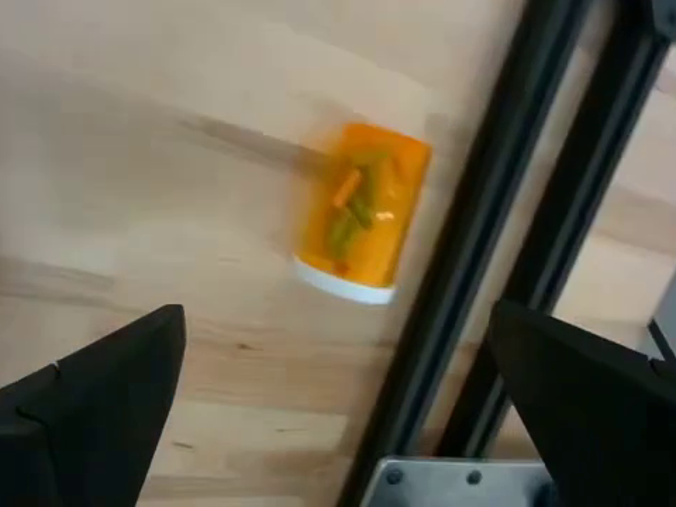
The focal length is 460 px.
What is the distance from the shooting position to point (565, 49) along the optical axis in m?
0.215

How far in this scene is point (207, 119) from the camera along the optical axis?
7.33 inches

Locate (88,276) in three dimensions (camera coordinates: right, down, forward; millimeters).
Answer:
(-106, 10, 186)

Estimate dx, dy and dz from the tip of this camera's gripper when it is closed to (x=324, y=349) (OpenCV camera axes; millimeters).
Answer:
(-11, 32, 129)

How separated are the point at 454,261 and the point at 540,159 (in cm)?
7.5

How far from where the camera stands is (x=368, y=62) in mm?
204

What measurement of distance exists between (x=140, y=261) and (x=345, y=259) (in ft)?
0.296

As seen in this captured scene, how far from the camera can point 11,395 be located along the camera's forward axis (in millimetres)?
61

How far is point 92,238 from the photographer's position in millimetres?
183

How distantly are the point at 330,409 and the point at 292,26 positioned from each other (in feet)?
0.626

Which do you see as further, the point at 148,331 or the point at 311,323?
the point at 311,323

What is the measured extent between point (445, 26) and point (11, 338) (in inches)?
9.23

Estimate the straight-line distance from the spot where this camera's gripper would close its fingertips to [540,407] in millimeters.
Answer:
42

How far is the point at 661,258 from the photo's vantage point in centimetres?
30.7

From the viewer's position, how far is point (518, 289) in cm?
26.0

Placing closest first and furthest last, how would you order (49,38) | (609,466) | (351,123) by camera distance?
(609,466), (49,38), (351,123)

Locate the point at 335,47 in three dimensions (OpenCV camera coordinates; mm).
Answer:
(-1, -89, 197)

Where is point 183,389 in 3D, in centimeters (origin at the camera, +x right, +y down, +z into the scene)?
(-7.5, 6.6, 21.7)

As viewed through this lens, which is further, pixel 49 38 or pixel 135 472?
pixel 49 38

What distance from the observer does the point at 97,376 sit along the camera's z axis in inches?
2.64

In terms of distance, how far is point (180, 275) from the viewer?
7.90 inches

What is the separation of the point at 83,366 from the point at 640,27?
0.276 m

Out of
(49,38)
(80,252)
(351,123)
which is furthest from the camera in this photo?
(351,123)

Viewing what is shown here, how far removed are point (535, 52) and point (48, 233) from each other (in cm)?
22.6

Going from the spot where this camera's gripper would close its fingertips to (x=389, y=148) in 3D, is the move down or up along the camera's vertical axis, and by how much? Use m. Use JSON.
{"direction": "up", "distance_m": 0.065}

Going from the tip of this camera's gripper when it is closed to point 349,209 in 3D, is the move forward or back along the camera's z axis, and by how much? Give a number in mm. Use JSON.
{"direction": "forward", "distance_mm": 100}
